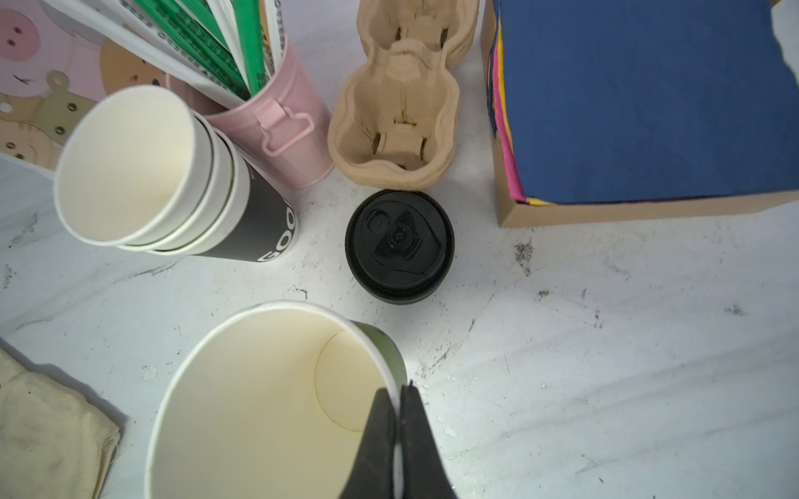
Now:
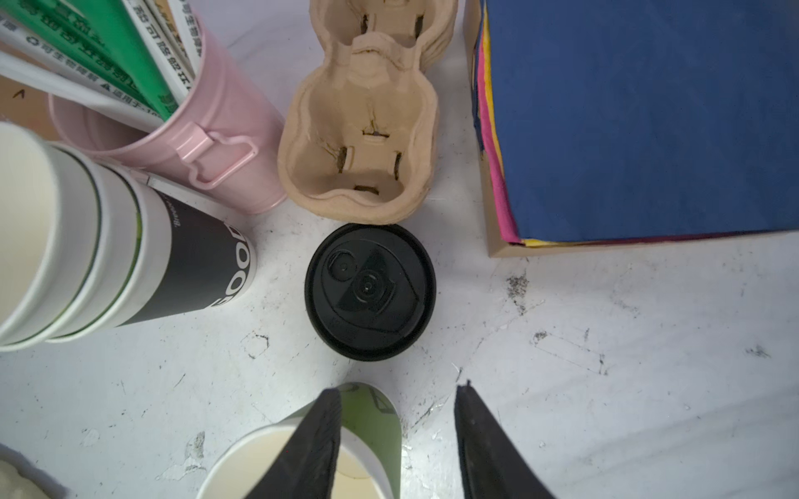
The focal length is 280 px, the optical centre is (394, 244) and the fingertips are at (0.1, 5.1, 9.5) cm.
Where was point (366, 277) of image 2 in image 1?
[398, 229]
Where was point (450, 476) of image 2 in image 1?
[463, 412]
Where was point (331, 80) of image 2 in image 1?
[372, 76]
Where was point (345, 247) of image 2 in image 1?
[380, 206]
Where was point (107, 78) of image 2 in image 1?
[205, 66]
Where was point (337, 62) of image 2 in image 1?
[377, 62]
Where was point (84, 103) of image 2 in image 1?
[190, 83]
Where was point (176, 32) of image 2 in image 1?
[266, 32]
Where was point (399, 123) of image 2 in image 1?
[425, 114]
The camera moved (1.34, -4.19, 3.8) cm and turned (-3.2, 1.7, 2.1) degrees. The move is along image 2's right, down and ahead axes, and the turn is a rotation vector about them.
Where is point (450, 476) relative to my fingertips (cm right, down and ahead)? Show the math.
In image 1: (463, 412)
Lens distortion: small
Corrected for the turn = (463, 412) rotated by (3.2, -1.7, -2.1) degrees = (458, 388)
Parallax in y = 388 - 476 = -88 px
Pixels from centre = 388 - 244 = 144 px
Depth = (focal length * move down - pixels from centre * move ahead) / parallax = (280 * (-4.19) - 144 * 3.8) / (-88) = (-1173.2 - 547.2) / (-88) = -1720.4 / (-88) = 19.6 cm
Right of the camera ≈ 3.9 cm
Down from the camera ≈ 15.3 cm
Offset = (right, down, depth) - fingertips = (3.9, 15.3, 19.6) - (0.1, 5.1, 9.5) = (3.8, 10.2, 10.1) cm
Would the fingertips close on that exact spot? no
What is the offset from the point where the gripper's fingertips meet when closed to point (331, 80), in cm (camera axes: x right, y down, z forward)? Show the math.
In image 1: (372, 76)
Lens distortion: small
Corrected for the turn = (372, 76) rotated by (3.2, -1.7, -2.1) degrees = (356, 55)
Parallax in x = 356 - 331 = 25 px
Pixels from centre = 356 - 394 = -38 px
Depth = (focal length * move right - pixels from centre * move ahead) / parallax = (280 * 1.34 - (-38) * 3.8) / 25 = (375.2 - (-144.4)) / 25 = 519.6 / 25 = 20.8 cm
Right of the camera ≈ -4.7 cm
Down from the camera ≈ -11.4 cm
Offset = (right, down, depth) - fingertips = (-4.7, -11.4, 20.8) - (0.1, 5.1, 9.5) = (-4.8, -16.5, 11.3) cm
Would the fingertips close on that exact spot? no
